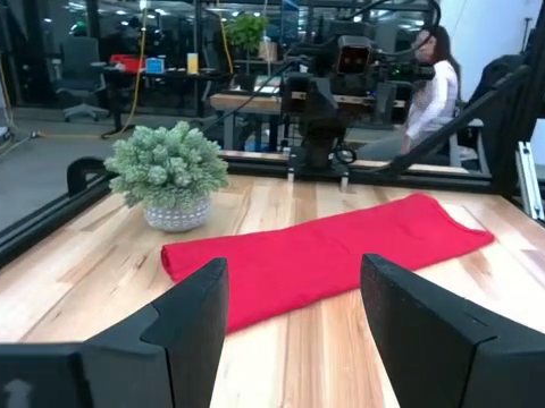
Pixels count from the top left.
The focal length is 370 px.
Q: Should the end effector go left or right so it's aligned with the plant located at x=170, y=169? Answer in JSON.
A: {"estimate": "left"}
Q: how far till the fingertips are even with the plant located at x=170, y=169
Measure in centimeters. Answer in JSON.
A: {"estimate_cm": 34}
